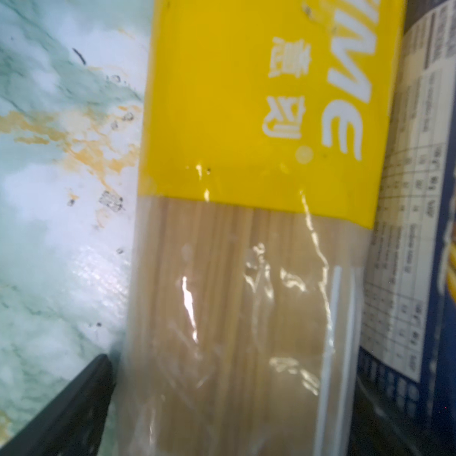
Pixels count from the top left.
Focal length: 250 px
The yellow pasta pack - right of the hand or not? (yes/no)
Answer: Yes.
How much do I need to move up or down, in my own frame, to center the gripper on the yellow pasta pack? [meters]
Answer: up 0.080
